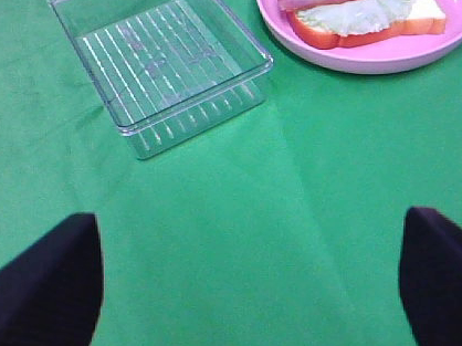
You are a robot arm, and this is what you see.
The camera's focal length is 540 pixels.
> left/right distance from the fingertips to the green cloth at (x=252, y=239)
Right 0.6 centimetres
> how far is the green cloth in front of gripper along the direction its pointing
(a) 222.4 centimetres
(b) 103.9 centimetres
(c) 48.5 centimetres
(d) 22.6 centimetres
d
